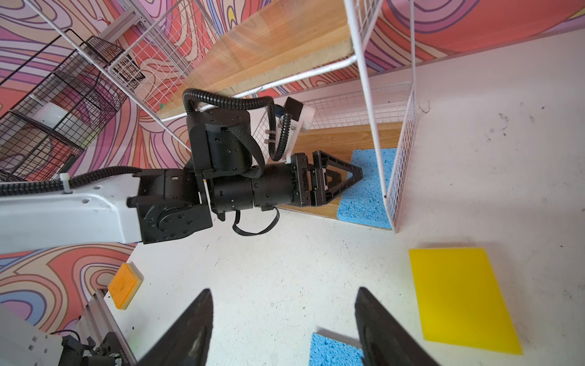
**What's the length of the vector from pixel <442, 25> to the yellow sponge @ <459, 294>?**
Estimated: 18 in.

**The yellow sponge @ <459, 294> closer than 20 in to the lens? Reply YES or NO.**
YES

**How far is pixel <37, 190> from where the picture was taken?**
It's about 7 in away.

